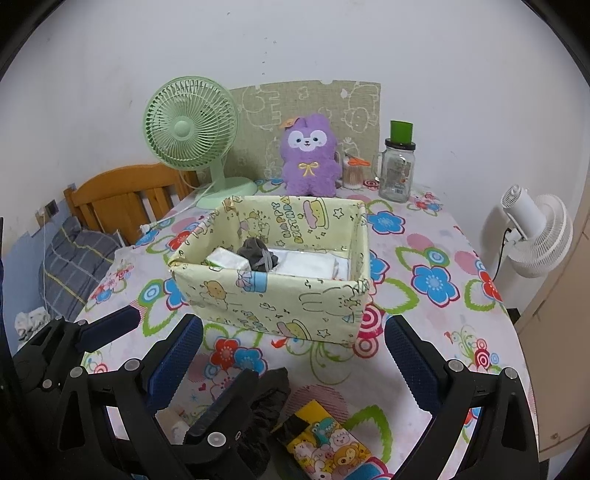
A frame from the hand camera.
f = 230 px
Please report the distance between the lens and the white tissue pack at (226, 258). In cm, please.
23.7 cm
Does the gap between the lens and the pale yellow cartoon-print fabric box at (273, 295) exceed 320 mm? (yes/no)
no
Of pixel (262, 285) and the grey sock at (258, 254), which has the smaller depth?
pixel (262, 285)
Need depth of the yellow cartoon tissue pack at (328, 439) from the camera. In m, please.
0.134 m
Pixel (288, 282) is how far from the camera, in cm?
18.2 cm
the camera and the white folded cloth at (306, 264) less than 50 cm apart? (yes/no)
yes
